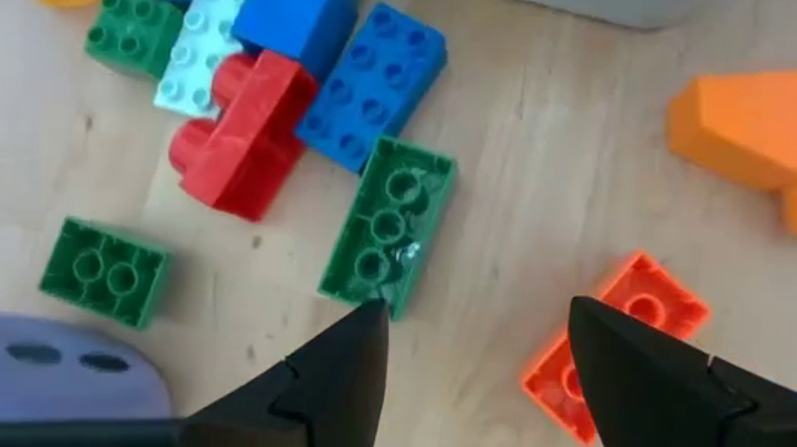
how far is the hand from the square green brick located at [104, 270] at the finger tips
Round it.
approximately 16 centimetres
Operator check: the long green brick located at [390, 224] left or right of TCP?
left
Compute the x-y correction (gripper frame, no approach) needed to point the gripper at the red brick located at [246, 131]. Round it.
left: 8 centimetres, then up: 3 centimetres
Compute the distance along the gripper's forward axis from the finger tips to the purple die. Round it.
approximately 4 centimetres
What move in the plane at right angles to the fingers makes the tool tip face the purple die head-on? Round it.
left: 14 centimetres, then down: 4 centimetres
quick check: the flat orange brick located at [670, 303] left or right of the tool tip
right
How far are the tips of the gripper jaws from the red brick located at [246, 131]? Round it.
approximately 12 centimetres
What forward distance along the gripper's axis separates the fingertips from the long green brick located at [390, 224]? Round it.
approximately 7 centimetres
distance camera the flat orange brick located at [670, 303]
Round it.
approximately 16 centimetres
